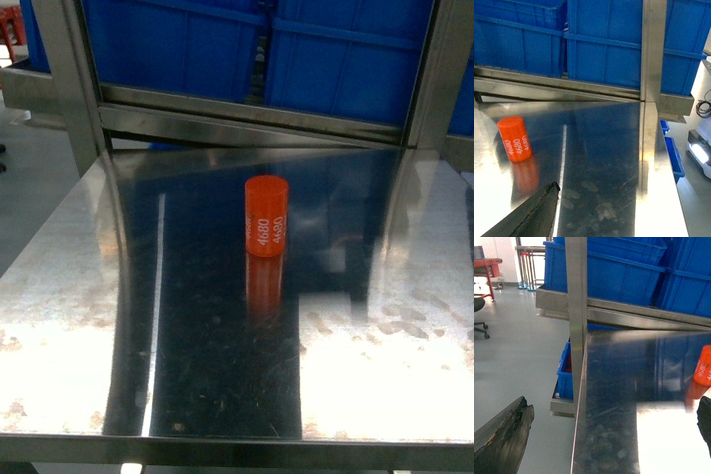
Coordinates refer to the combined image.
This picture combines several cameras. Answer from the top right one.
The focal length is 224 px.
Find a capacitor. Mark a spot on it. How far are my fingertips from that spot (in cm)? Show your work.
Where the fingertips would meet: pixel (645, 189), depth: about 10.1 cm
Capacitor: pixel (514, 138), depth: about 43.3 cm
Forward = object depth - fingertip depth = 43.3 - 10.1 = 33.2 cm
Right of the fingertips: about -22.4 cm
Down from the fingertips: about -2.4 cm
Total distance = sqrt(forward^2 + right^2 + down^2) = sqrt(33.2^2 + (-22.4)^2 + (-2.4)^2) = 40.1 cm
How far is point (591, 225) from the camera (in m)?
0.327
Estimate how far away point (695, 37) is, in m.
0.723
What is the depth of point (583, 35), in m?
0.721
